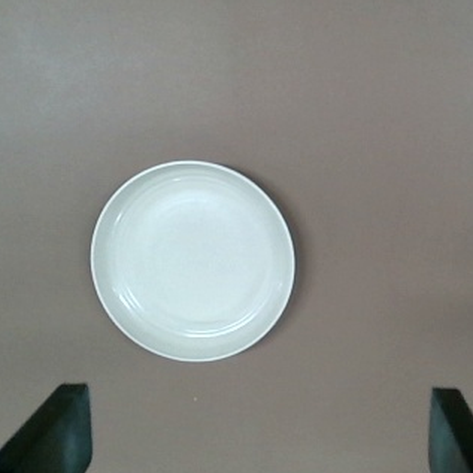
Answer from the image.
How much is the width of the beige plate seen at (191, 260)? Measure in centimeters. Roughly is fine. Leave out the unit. 20
